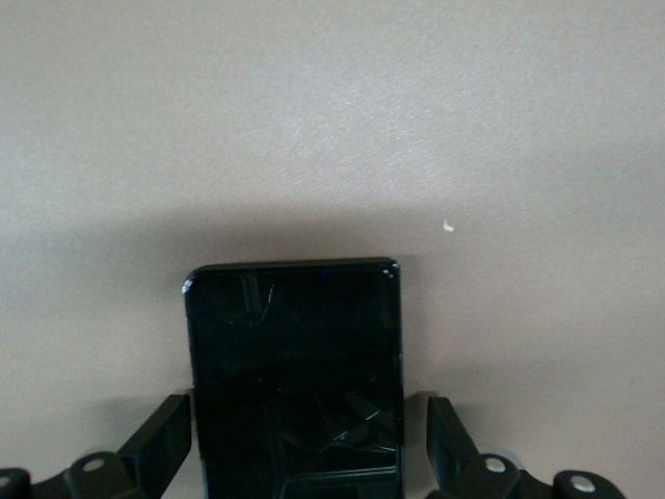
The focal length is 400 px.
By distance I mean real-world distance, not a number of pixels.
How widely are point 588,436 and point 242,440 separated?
12.7cm

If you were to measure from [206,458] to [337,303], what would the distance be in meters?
0.071

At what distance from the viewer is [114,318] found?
0.140m

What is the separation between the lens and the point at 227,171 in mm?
134

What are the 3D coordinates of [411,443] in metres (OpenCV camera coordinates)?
(0.029, 0.071, 0.151)

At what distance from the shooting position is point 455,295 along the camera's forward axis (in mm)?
141

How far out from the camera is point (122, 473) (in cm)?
10.2

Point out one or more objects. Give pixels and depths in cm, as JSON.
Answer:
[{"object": "slab", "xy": [293, 365], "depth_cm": 13.3}]

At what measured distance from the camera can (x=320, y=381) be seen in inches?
5.29

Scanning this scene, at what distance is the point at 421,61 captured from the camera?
13.0cm

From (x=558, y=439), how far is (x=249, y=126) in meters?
0.159

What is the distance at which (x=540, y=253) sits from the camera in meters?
0.139

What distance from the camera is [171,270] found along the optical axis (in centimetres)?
13.8

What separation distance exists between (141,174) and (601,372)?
17.7 centimetres

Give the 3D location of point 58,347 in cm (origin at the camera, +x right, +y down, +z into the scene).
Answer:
(-9.8, 3.3, 14.1)
